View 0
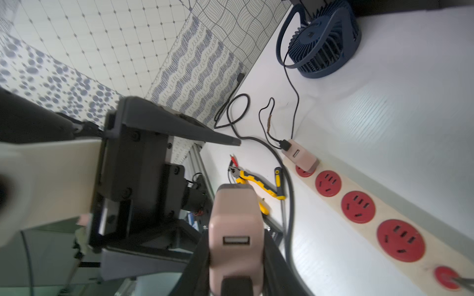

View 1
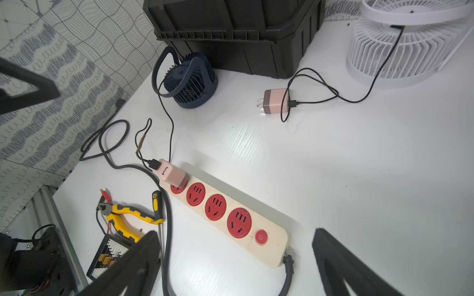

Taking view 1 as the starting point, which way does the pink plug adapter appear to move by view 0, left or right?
right

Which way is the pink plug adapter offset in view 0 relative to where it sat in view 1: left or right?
right

